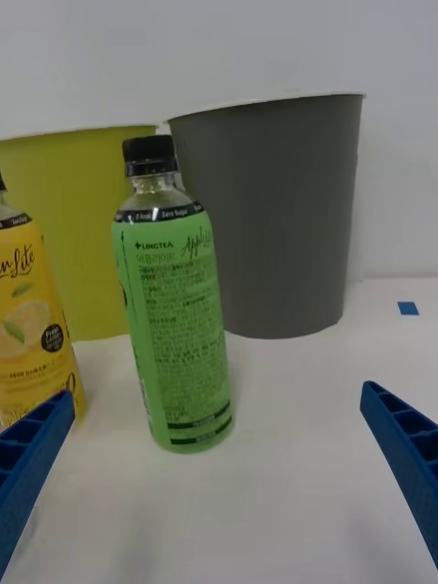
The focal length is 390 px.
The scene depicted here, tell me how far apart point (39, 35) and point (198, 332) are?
481 mm

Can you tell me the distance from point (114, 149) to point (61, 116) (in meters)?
0.192

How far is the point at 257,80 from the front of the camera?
474mm

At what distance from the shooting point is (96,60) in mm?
490

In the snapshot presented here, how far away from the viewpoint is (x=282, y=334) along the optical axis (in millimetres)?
410

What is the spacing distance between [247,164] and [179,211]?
14.3cm

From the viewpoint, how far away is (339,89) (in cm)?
46.5

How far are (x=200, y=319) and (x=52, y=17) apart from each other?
47.6 centimetres

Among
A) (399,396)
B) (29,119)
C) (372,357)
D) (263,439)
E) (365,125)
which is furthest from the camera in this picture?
(29,119)

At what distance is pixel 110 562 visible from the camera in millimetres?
206

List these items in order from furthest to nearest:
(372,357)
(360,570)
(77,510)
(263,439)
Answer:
(372,357), (263,439), (77,510), (360,570)

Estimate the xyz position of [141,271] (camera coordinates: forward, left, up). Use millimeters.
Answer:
(223, 44, 12)

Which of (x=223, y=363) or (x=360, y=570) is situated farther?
(x=223, y=363)

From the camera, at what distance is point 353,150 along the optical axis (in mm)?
369

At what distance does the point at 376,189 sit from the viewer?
1.656 ft

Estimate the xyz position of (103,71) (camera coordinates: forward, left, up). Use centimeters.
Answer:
(49.4, 14.9, 28.4)

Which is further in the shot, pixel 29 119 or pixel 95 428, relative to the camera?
pixel 29 119

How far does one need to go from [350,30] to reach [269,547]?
0.510m

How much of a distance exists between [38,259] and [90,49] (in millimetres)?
362

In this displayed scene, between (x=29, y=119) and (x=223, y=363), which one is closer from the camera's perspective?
(x=223, y=363)

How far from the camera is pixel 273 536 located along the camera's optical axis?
0.209m

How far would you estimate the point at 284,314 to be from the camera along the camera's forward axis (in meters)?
0.401

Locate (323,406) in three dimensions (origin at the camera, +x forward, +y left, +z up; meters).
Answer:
(0.303, -0.081, -0.089)
